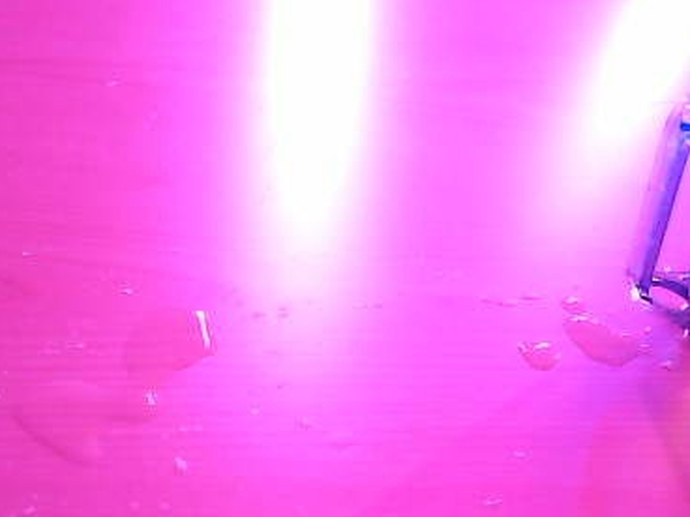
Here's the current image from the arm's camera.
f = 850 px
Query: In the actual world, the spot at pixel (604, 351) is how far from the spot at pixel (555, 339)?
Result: roughly 0.7 inches
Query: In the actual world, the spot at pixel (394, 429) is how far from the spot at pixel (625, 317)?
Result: roughly 4.6 inches
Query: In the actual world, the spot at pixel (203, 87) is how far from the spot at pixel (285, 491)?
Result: roughly 11.0 inches
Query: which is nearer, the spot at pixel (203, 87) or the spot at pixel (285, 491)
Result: the spot at pixel (285, 491)
